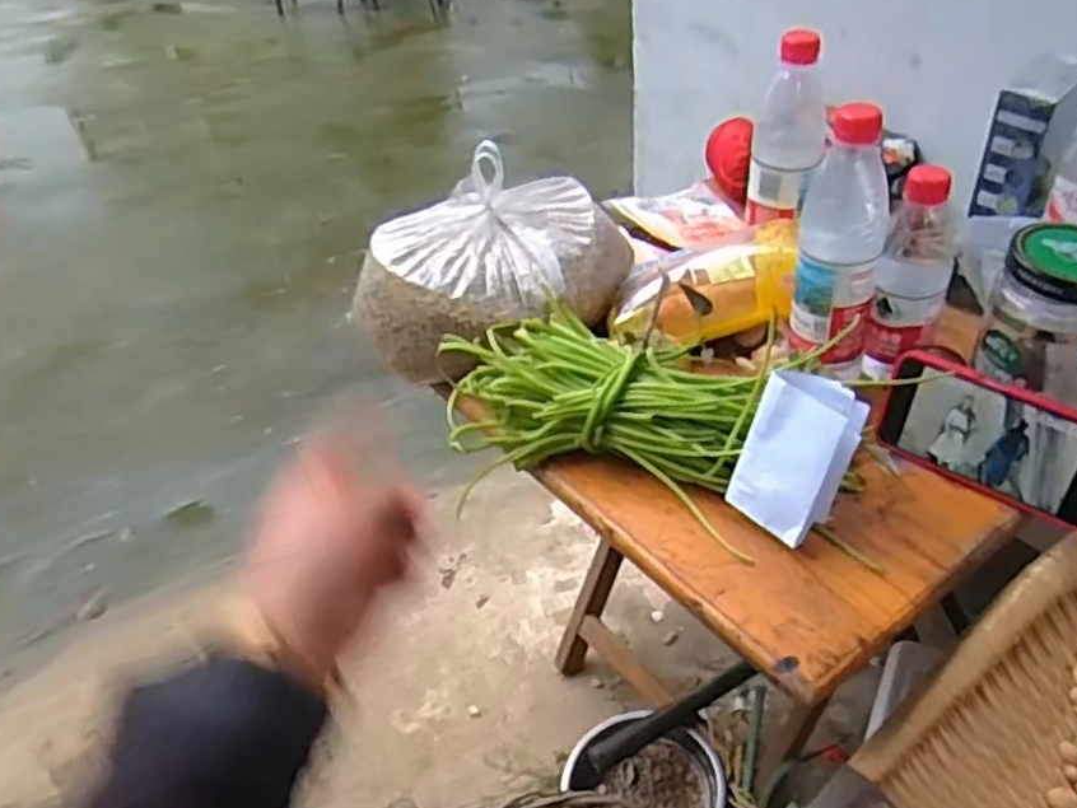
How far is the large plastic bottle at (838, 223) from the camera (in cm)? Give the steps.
Edges: (873, 103), (820, 363)
Actual span ~ 20.2 cm
Span in the image = sqrt((873 - 820)**2 + (363 - 103)**2) = 265 px
Focal length ~ 860 px
Distance from the camera = focal length * actual span / span in the image = 860 * 20.2 / 265 = 65.6 cm
